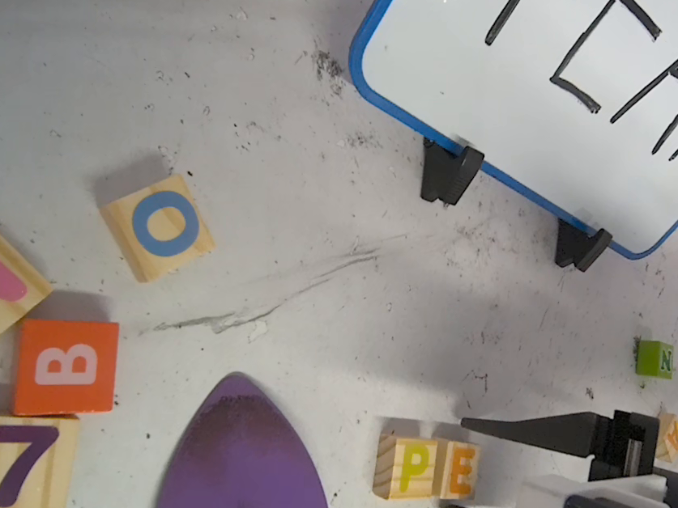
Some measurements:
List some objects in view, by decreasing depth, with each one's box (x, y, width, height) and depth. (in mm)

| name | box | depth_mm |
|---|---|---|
| black stand clip | [555, 219, 57, 53] | 388 |
| black stand clip | [420, 139, 64, 66] | 298 |

